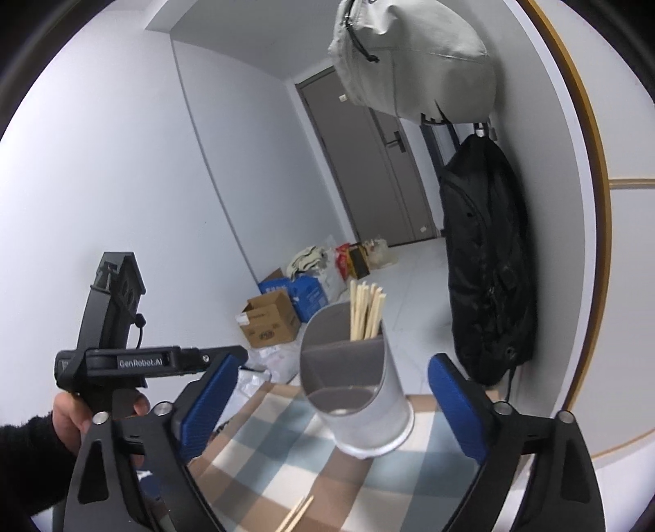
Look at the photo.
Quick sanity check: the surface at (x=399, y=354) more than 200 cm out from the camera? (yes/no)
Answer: No
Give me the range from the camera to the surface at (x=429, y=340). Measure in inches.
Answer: 41.5 in
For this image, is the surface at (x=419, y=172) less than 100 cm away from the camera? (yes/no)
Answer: No
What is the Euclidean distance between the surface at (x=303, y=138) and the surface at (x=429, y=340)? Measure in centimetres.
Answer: 215.3 cm
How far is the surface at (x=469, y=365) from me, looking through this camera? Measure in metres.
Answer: 0.435 m
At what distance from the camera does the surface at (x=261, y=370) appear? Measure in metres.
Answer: 1.185 m
